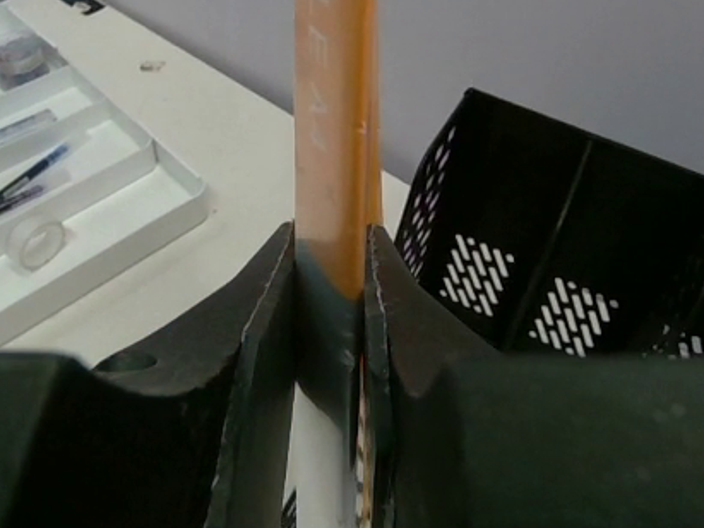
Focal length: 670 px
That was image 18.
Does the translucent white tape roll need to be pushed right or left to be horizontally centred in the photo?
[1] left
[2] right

[2] right

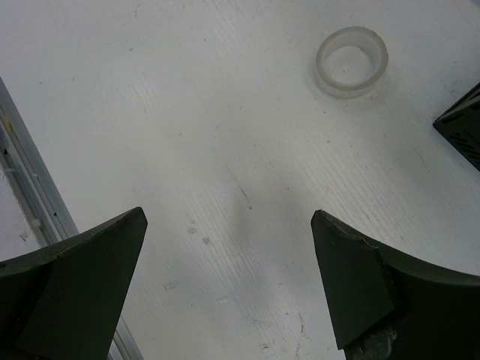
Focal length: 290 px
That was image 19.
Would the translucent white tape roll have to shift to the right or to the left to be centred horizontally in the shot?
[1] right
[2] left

[2] left

